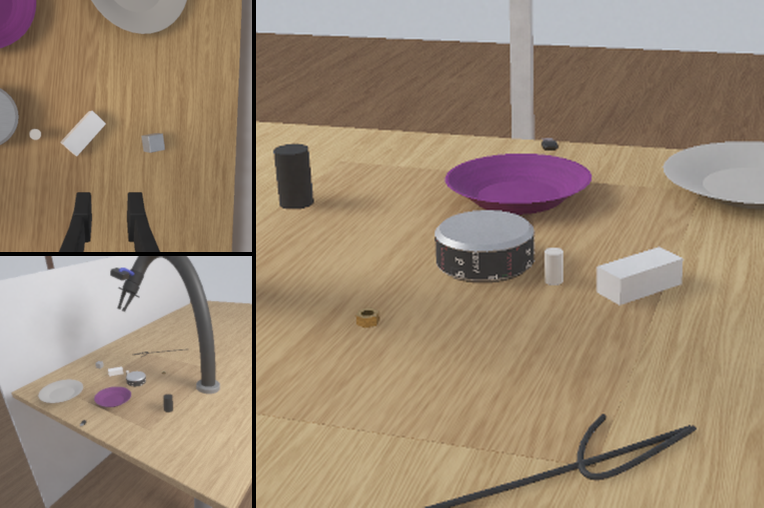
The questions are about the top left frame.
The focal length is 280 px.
ok so the cube at (153, 142) and the cap at (35, 134), which one is further away from the camera in this shot
=> the cube
Is the block at (83, 133) or is point (239, 90) the farther one from the camera?
=> point (239, 90)
Find the real distance, not the image one, between the cap at (35, 134) and the block at (83, 133).
=> 0.070 meters
Range to point (73, 160)?
=> 0.427 meters
Give me the range from the camera to point (22, 151).
=> 0.399 meters
Give me the depth of point (146, 17).
=> 0.464 meters
Given point (210, 107) and point (69, 174), return the one closer to the camera.
=> point (69, 174)
dist the cube at (153, 142) to point (73, 160)?
=> 0.130 meters
